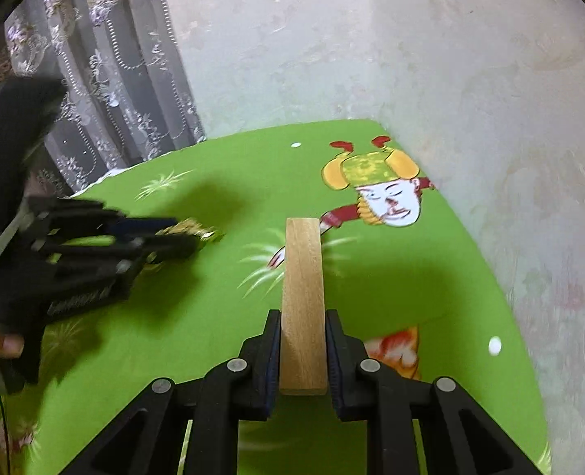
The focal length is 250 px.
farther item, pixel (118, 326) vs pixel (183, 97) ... Pixel (183, 97)
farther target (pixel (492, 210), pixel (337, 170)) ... Pixel (337, 170)
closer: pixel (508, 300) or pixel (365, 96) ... Pixel (508, 300)
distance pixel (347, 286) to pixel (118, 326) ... 0.161 m
